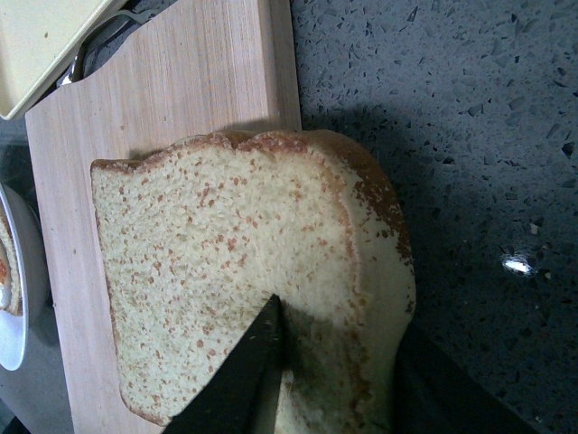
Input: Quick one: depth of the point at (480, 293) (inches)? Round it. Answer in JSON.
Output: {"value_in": 4}
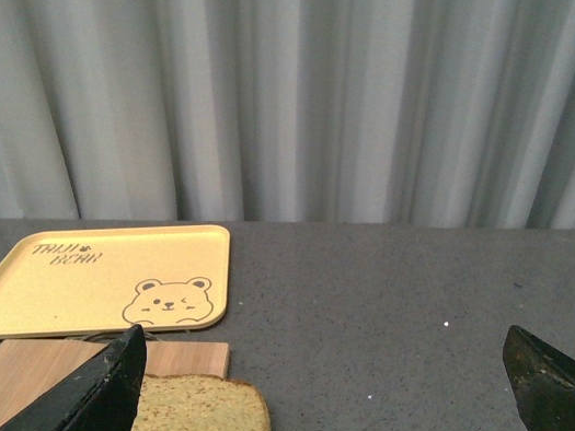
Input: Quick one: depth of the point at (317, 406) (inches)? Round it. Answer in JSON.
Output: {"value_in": 15}
